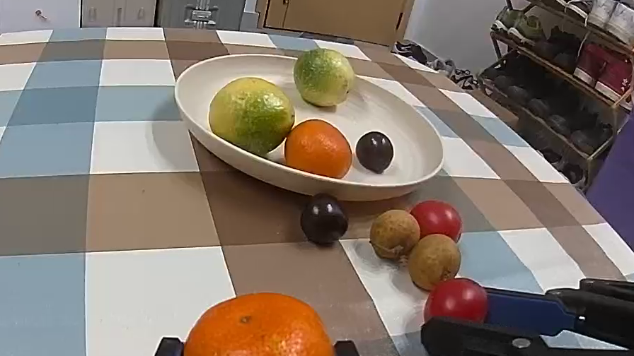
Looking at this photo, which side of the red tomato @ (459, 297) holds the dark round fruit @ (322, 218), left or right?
left
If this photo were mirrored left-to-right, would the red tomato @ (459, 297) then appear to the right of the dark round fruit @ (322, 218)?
no
